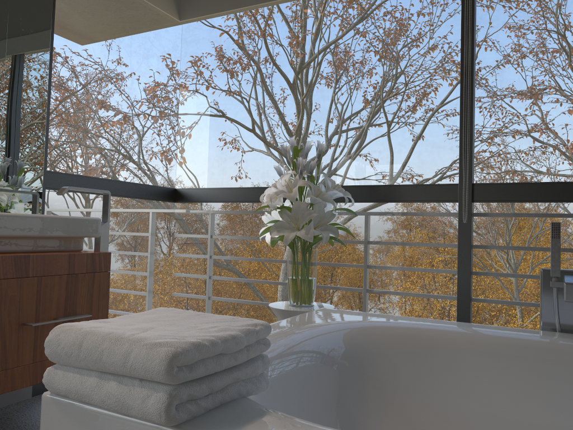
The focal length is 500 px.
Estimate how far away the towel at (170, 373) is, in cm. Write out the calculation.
Edges: (45, 350), (268, 366)
Actual size ≈ 43.4 cm
Apparent size = sqrt((268 - 45)^2 + (366 - 350)^2) = 224 px
Depth = focal length * actual size / apparent size = 500 * 43.4 / 224 = 96.9 cm
